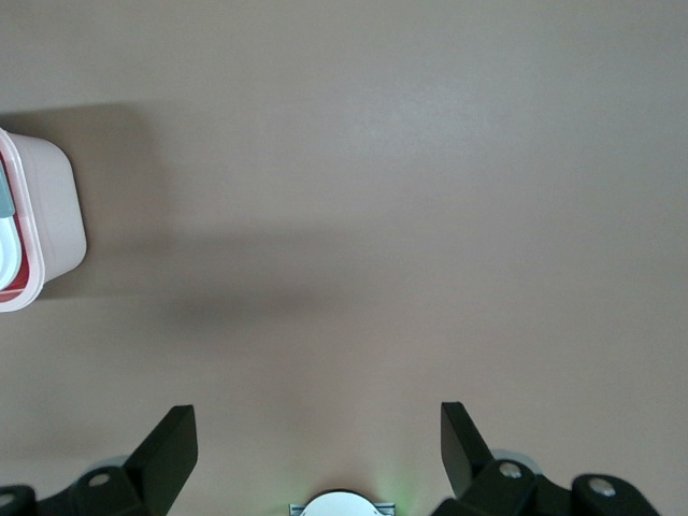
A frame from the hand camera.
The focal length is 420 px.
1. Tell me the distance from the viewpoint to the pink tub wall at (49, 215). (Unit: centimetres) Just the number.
53.6
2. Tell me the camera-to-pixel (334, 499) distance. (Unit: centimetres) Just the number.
71.3
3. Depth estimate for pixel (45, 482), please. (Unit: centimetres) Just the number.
73.5
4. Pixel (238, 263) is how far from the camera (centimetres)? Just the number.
63.9
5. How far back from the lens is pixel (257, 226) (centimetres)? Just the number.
62.5
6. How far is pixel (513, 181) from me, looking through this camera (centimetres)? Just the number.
60.2
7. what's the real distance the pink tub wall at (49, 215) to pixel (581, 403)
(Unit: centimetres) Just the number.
83.8
